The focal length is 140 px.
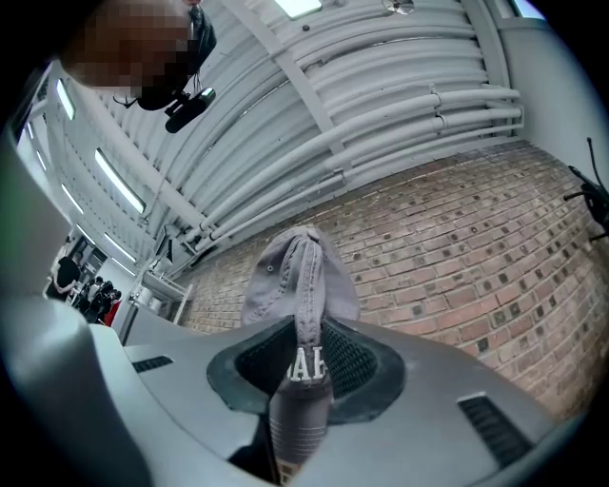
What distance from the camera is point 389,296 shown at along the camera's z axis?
482 millimetres

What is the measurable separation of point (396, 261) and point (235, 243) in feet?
5.549

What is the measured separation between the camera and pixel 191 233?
5.058 feet

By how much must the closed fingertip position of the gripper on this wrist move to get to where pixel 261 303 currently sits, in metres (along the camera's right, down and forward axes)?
(-0.044, 0.012, 0.040)

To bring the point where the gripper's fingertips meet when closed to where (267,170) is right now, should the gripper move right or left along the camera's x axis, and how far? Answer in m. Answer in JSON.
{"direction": "left", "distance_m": 0.290}

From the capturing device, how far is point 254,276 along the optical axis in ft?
0.539

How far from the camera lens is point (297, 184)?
104.0 centimetres

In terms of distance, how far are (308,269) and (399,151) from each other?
1.180 m

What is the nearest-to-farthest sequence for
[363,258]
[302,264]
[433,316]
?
1. [302,264]
2. [433,316]
3. [363,258]

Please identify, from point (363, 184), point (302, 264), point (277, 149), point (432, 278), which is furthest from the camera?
point (277, 149)

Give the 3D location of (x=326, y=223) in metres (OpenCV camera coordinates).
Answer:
(0.131, -0.148, 0.969)

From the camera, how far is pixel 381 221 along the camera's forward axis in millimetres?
731

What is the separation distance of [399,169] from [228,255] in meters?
1.869

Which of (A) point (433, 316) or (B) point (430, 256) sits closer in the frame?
(A) point (433, 316)

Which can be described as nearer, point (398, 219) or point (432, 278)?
point (432, 278)

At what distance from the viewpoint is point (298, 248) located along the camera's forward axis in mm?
150

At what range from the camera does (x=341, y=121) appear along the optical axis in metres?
0.958

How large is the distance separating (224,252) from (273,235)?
91.6 cm

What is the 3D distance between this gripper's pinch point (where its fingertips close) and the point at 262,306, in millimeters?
59

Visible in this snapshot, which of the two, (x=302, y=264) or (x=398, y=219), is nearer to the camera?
(x=302, y=264)

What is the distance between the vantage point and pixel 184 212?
157.3 cm

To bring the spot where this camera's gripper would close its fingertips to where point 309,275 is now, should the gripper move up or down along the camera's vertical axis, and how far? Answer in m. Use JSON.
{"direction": "up", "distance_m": 0.024}

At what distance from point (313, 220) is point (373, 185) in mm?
529

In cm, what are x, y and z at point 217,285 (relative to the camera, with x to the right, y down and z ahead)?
(-88.8, 40.6, 124.7)

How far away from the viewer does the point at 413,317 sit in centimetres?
39.1

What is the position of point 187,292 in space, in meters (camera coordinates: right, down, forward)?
(-1.443, 0.577, 1.384)

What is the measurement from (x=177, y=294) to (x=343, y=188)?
7.301 ft
